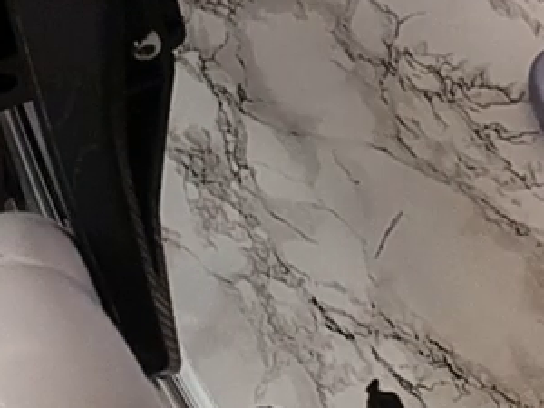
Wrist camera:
**Depth to the surface at <254, 298>, please.
1) 18.5 cm
2) 32.3 cm
3) 56.4 cm**
2

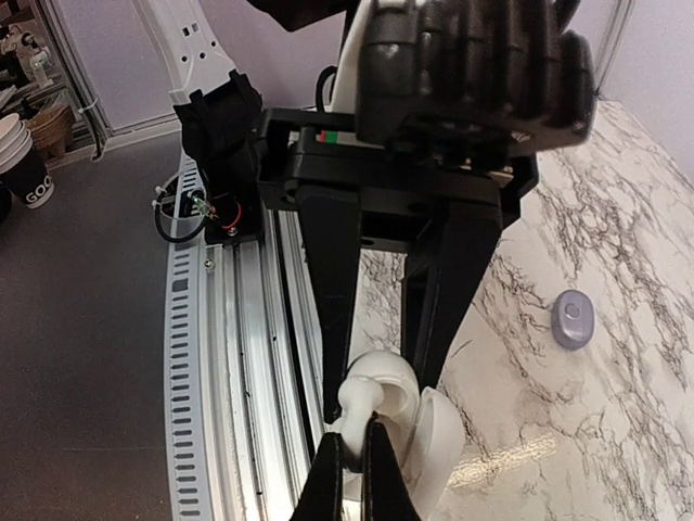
**Depth to the surface at <427, 399>, please.
1) 28.1 cm
2) 45.8 cm
3) 17.2 cm
4) 10.6 cm**
4

